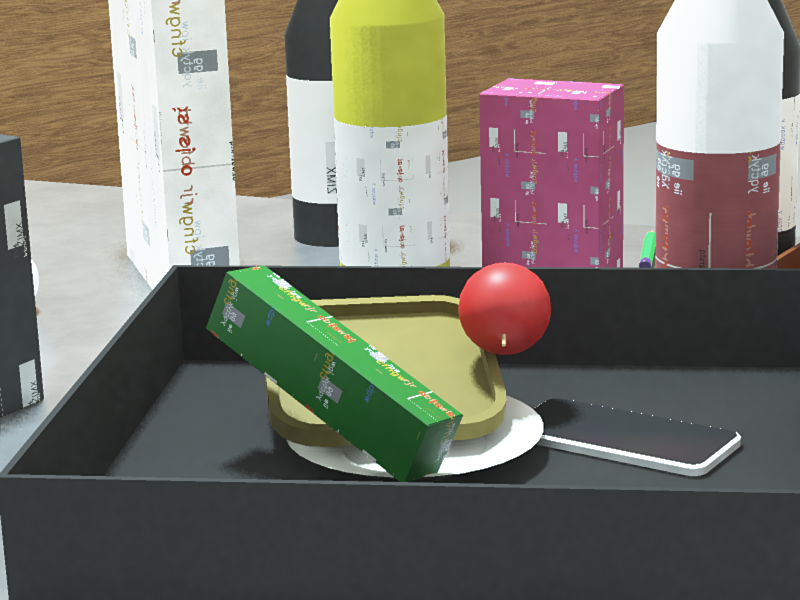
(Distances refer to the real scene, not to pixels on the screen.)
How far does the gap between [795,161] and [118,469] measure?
647 millimetres

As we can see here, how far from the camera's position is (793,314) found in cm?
133.7

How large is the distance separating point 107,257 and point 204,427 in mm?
454

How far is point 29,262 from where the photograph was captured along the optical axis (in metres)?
1.309

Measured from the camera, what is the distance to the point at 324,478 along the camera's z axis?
118.0cm

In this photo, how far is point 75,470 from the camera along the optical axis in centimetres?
113.6

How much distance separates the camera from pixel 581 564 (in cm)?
98.3

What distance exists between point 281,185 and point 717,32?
124.50 inches

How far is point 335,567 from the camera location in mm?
1000

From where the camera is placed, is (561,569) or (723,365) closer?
(561,569)

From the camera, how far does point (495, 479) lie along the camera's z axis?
117.1 cm

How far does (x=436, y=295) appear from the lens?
131.8 cm

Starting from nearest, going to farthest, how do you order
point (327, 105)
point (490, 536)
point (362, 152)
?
1. point (490, 536)
2. point (362, 152)
3. point (327, 105)

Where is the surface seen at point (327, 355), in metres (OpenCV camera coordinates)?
(-0.044, 0.033, 1.143)

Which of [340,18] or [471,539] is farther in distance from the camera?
[340,18]

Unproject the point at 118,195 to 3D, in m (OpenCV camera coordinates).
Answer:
(-0.282, -0.105, 1.906)

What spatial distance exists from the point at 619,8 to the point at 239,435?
150.31 inches

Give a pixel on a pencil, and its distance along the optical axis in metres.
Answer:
(647, 250), 1.622 metres
